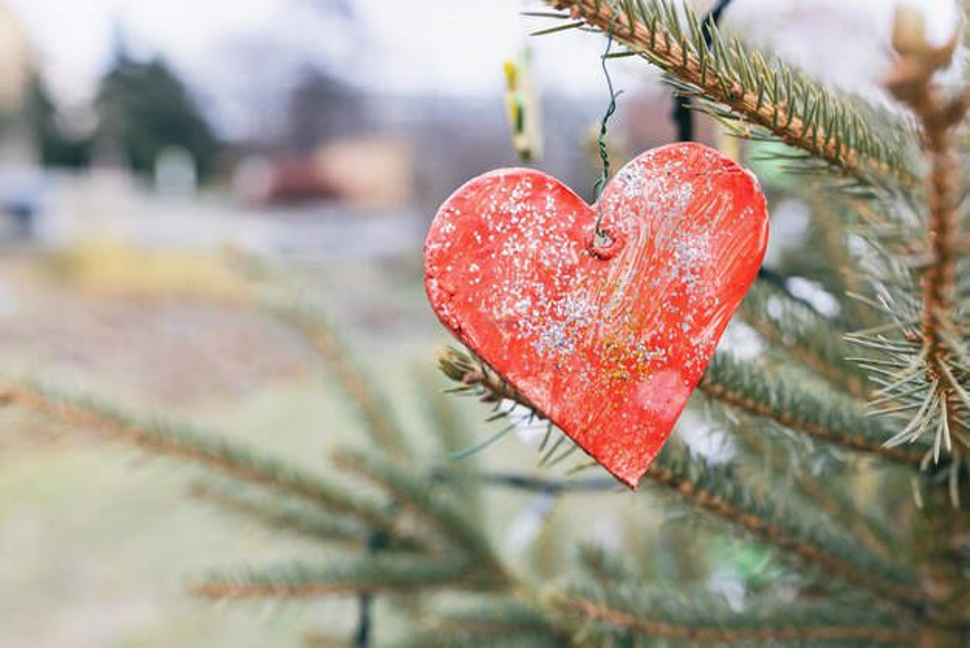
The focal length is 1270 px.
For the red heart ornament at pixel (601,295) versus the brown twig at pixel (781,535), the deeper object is the brown twig.
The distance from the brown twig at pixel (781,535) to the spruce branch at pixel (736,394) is 5.2 centimetres.
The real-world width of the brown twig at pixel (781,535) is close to 0.4 centimetres.
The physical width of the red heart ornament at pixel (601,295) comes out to 6.6 centimetres.
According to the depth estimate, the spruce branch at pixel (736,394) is 27.7 centimetres from the camera.
